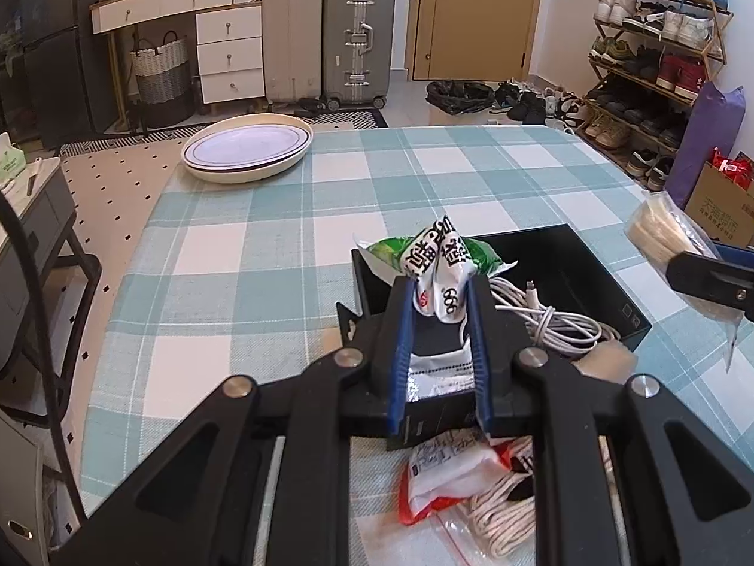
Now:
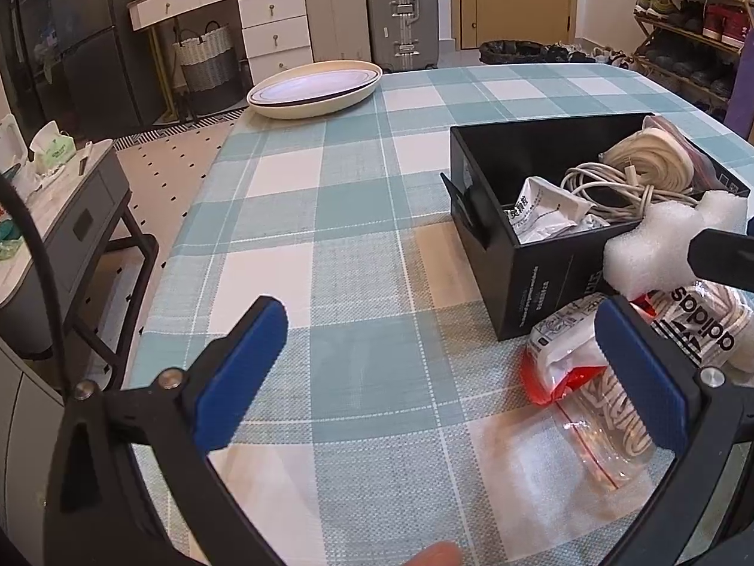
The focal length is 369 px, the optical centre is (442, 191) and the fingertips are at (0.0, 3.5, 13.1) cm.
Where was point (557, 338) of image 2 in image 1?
[425, 472]
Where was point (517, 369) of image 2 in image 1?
[401, 478]
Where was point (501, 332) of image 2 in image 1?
[389, 445]
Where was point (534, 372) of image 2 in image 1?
[406, 494]
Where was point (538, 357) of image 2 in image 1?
[409, 484]
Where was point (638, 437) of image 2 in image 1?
[502, 544]
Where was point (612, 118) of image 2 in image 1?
[522, 235]
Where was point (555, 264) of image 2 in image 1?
[428, 410]
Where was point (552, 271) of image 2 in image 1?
[426, 415]
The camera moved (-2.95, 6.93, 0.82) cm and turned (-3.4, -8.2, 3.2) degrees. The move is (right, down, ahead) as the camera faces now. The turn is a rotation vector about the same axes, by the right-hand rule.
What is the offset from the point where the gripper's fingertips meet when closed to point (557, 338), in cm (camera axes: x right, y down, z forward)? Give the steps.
Match in image 1: (425, 472)
Lens distortion: too large to triangulate
Depth ~ 14.7 cm
Right of the camera ~ 5.0 cm
Down from the camera ~ 6.4 cm
Offset = (right, down, depth) - fingertips = (5.0, 6.4, 14.7) - (0.0, 3.5, 13.1) = (5.0, 2.9, 1.6) cm
Between the fingers? no
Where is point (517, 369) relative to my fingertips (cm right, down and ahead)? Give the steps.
Match in image 1: (401, 478)
Lens distortion: too large to triangulate
Depth ~ 17.6 cm
Right of the camera ~ 4.0 cm
Down from the camera ~ 9.4 cm
Offset = (right, down, depth) - fingertips = (4.0, 9.4, 17.6) - (0.0, 3.5, 13.1) = (4.0, 5.9, 4.5) cm
Between the fingers? no
